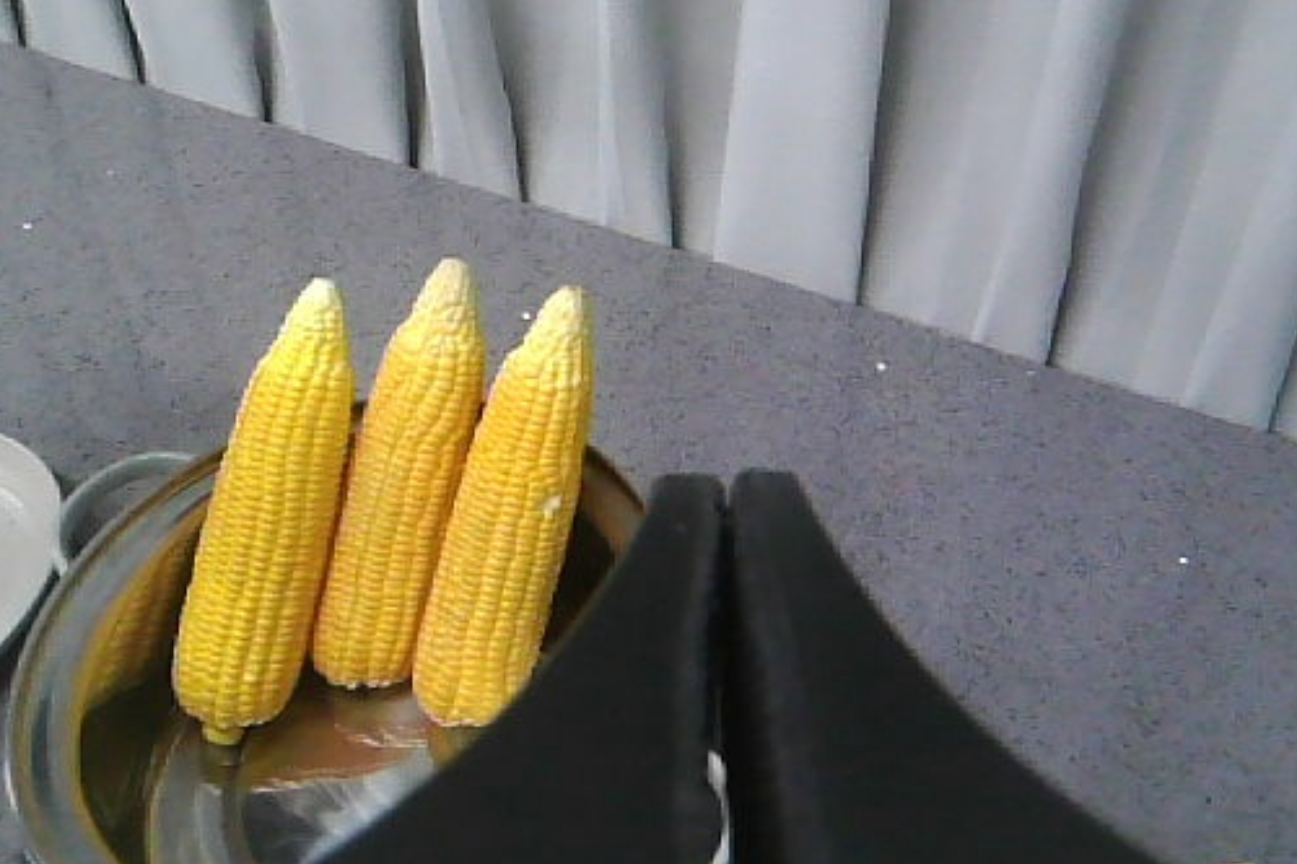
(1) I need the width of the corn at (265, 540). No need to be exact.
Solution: 5 cm, roughly.
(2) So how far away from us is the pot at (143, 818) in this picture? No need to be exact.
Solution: 45 cm, roughly.
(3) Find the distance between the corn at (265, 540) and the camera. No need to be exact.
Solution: 49 cm.
